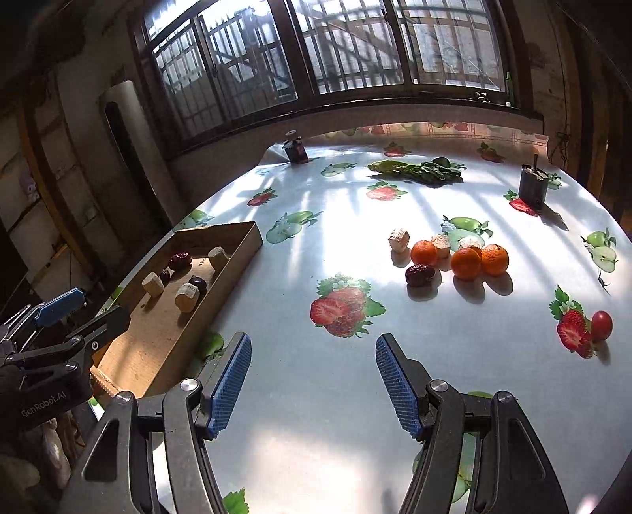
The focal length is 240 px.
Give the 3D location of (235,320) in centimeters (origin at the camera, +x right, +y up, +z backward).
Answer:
(-8.7, -5.4, -25.9)

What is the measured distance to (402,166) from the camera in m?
0.429

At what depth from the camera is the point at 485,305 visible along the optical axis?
0.191m

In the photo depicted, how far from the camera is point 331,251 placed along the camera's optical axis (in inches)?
12.17

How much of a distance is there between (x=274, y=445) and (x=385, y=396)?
9.4 cm

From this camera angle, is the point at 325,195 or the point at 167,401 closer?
the point at 167,401

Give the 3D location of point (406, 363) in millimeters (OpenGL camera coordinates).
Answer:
(39, -38, -90)

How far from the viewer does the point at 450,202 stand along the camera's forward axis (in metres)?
0.331

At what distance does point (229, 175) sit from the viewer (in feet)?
5.338

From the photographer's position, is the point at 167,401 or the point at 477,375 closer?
the point at 167,401

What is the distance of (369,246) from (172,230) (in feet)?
1.357

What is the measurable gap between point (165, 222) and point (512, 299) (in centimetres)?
212.9

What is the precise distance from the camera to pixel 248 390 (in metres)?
0.193

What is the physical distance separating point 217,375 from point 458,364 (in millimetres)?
178

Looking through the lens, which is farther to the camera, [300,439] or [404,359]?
[300,439]

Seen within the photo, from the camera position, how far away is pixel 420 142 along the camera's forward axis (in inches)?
21.26

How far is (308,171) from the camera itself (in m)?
0.577

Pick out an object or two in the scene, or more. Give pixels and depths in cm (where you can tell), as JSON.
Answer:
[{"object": "lone cherry tomato", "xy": [601, 325]}, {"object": "dark red date", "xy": [419, 274], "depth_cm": 22.4}, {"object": "tabletop", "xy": [316, 245], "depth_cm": 32.5}]
